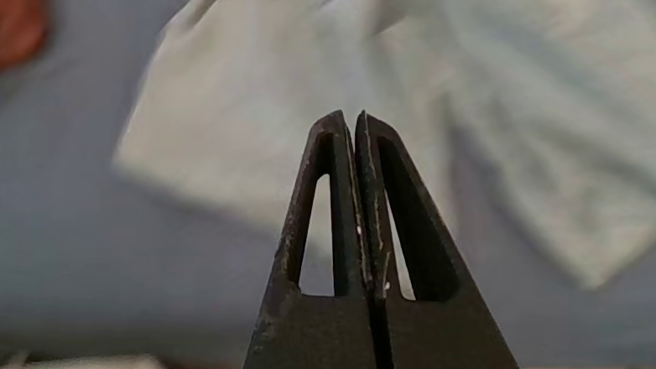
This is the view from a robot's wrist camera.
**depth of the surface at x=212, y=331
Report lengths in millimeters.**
447 mm.

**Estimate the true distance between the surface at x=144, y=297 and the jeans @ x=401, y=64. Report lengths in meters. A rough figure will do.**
0.28 m.

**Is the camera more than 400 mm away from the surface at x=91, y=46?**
Yes.

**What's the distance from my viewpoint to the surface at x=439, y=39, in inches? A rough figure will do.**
17 in.

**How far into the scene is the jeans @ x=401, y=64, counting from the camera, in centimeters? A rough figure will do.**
42 cm.

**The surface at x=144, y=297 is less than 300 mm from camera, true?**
No.

